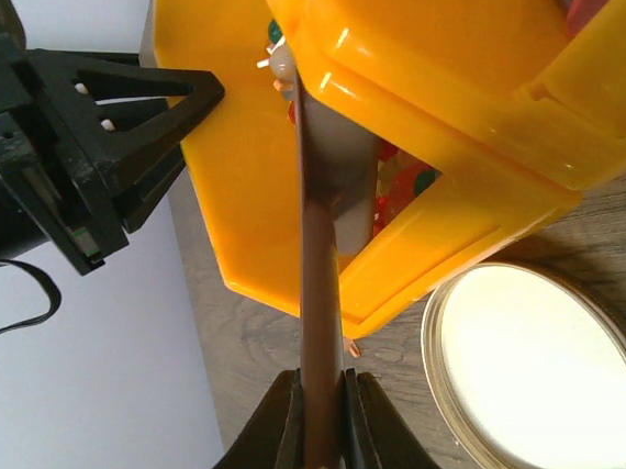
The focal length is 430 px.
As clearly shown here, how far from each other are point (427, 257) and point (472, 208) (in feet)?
0.089

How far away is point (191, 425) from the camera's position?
64.6cm

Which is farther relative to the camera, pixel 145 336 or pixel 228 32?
pixel 145 336

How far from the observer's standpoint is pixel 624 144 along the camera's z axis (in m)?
0.079

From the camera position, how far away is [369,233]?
0.472 feet

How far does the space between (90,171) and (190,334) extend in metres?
0.550

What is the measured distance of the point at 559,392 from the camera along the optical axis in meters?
0.140

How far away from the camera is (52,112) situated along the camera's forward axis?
16.6 cm

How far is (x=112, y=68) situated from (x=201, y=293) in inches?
15.60

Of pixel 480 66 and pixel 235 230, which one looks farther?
pixel 235 230

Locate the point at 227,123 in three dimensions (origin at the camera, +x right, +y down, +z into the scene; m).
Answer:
(-0.042, -0.055, 0.214)

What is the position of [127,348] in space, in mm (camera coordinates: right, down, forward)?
(-272, 168, 627)

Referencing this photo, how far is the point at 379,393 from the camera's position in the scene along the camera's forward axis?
0.253ft

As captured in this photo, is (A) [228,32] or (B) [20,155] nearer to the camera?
(B) [20,155]

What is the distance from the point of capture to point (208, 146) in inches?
8.10

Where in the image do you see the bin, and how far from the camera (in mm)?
(244, 187), 204 mm

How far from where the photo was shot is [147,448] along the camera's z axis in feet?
2.015

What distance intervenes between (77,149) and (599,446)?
0.681 ft
